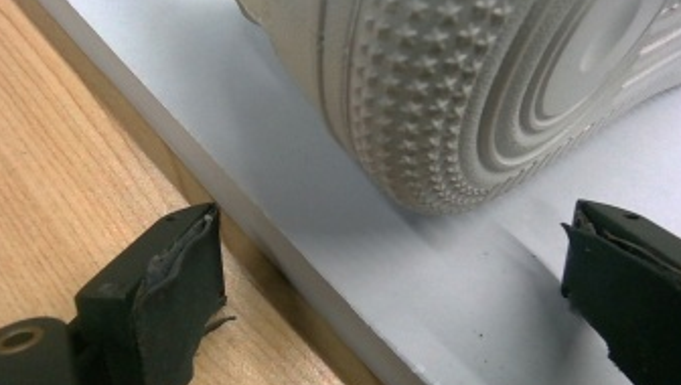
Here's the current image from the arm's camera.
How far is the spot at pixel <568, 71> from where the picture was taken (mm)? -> 72
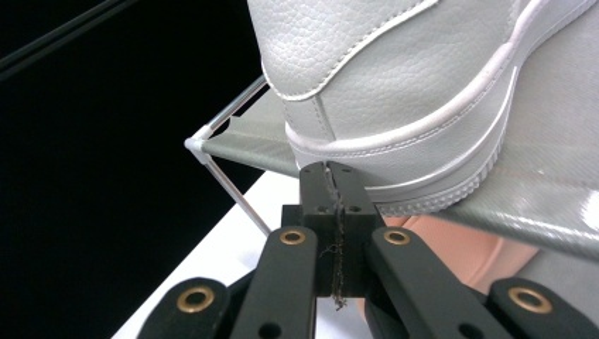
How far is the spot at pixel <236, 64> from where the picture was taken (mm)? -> 1152
